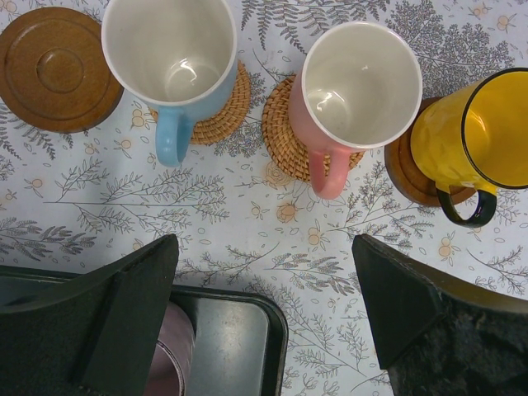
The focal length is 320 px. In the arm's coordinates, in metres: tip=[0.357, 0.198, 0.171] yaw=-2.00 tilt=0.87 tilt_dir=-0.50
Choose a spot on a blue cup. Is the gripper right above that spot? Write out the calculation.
Blue cup: pixel (169, 58)
Going straight down, the gripper lands at: (253, 220)
Offset right in the image ≈ -0.075 m
Offset up in the image ≈ 0.144 m
Image right, in the arm's axes = (cos(yaw), sin(yaw)) = (cos(-2.00), sin(-2.00)) = (-0.416, -0.909)
Image up, in the arm's axes = (-sin(yaw), cos(yaw)) = (0.909, -0.416)
Move = offset right × image right + offset up × image up = -0.075 × (-0.416, -0.909) + 0.144 × (0.909, -0.416) = (0.162, 0.008) m
Goal = tip + move = (0.357, 0.198) + (0.162, 0.008) = (0.519, 0.206) m
Length of the move = √(0.162² + 0.008²) = 0.162 m
Lined up (within 0.02 m)? 0.162 ≥ 0.02, so no
